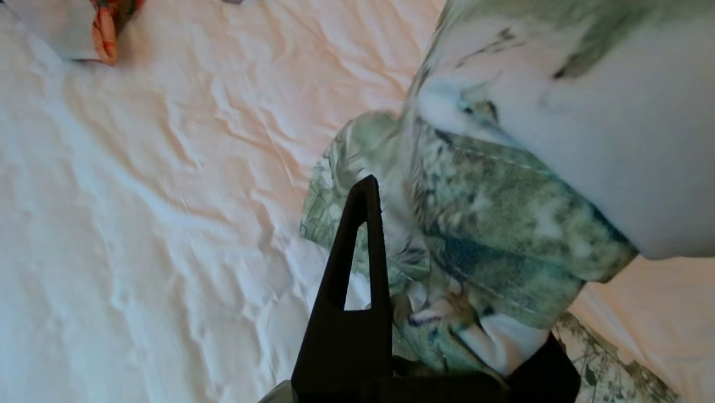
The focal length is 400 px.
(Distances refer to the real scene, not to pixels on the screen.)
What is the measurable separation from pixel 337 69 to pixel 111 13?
31.8 centimetres

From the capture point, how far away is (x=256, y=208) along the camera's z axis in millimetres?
515

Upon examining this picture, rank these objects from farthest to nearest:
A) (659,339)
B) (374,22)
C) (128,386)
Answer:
(374,22) > (659,339) > (128,386)

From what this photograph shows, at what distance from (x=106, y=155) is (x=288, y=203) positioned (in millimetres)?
238

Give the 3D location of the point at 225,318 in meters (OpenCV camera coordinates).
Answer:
(-0.156, 0.139, 0.471)

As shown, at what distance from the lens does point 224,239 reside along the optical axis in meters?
0.498

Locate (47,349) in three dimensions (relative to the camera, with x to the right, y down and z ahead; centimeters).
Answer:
(-33.8, 16.1, 43.3)

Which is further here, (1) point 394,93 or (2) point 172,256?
(1) point 394,93

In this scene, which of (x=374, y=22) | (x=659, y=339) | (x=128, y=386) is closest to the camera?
(x=128, y=386)

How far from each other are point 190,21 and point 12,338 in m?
0.463

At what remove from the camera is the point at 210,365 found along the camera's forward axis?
45.3cm

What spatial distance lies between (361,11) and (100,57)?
0.377 m

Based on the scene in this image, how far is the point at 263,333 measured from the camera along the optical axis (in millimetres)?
471

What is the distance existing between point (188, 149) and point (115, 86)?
0.136 meters

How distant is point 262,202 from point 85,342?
0.248 meters

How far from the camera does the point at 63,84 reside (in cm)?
53.0

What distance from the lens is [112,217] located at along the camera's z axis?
0.487m

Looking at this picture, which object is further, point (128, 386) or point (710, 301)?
point (710, 301)

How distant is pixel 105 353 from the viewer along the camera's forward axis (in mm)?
440

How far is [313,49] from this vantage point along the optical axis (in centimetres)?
60.2

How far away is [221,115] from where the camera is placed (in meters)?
0.551

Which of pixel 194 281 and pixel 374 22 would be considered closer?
pixel 194 281

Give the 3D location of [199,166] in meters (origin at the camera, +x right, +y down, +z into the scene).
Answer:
(-0.207, -0.046, 0.523)
